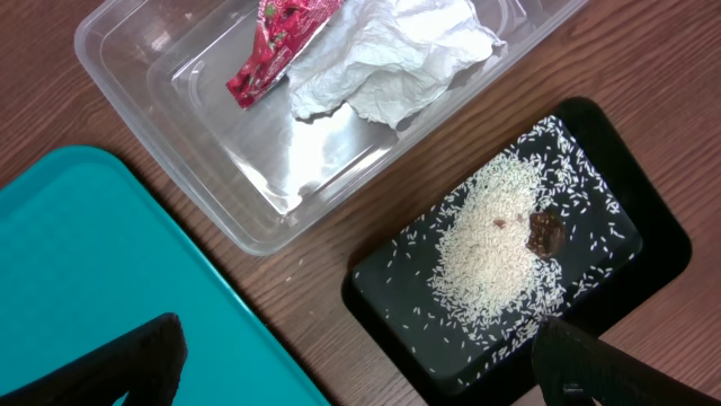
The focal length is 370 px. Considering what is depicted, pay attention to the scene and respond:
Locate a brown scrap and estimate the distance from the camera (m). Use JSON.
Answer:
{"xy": [543, 232], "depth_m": 0.337}

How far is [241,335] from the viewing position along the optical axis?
344 mm

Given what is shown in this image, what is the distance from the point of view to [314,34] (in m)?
0.295

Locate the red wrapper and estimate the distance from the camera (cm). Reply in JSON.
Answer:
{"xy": [276, 51], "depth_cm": 28.9}

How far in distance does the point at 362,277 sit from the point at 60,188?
284mm

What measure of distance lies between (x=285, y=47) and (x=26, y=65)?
23.6 centimetres

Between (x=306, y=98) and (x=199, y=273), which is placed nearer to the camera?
(x=306, y=98)

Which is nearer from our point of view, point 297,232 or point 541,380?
point 541,380

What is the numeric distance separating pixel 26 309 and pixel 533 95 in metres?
0.509

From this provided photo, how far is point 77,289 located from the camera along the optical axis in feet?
1.092

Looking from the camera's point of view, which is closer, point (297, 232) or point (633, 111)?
point (297, 232)

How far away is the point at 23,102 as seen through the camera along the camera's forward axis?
1.052 ft

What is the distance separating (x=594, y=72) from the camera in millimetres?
342

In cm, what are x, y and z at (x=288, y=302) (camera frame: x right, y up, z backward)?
(-6.5, -9.6, -34.7)

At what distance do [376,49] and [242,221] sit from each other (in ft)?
0.581

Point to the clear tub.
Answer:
(148, 84)

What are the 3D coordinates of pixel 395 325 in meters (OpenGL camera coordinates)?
(0.037, -0.119, -0.350)

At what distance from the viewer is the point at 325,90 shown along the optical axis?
0.290 meters

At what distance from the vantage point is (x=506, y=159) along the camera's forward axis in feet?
1.115

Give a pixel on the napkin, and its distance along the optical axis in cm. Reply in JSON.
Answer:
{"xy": [383, 56], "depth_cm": 26.8}

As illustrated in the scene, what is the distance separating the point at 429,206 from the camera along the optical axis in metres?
0.345

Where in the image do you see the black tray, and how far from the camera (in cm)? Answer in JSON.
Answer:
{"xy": [608, 192], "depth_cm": 34.8}
